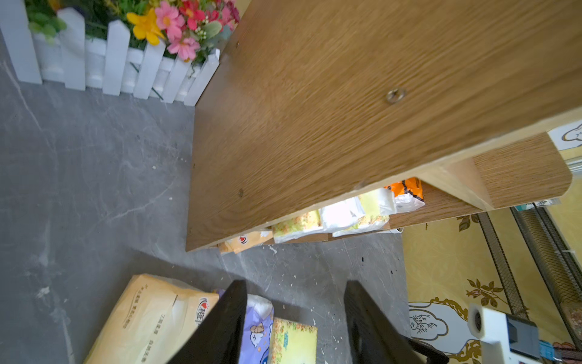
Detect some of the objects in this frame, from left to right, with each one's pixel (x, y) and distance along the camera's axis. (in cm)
- white picket fence planter: [74, 60], 23.4 cm
- artificial flower: [145, 26], 21.0 cm
- yellow package: [154, 317], 21.6 cm
- artificial flower: [169, 19], 21.7 cm
- artificial flower: [185, 49], 24.2 cm
- artificial flower: [213, 15], 25.4 cm
- artificial flower: [226, 19], 28.1 cm
- yellow package: [237, 245], 28.5 cm
- purple package: [259, 321], 28.9 cm
- yellow package: [291, 342], 30.4 cm
- wooden shelf: [303, 109], 14.7 cm
- yellow package: [309, 223], 16.7 cm
- white plastic package: [342, 215], 16.6 cm
- white plastic package: [377, 204], 24.8 cm
- orange package: [408, 197], 30.7 cm
- white camera device: [504, 338], 20.3 cm

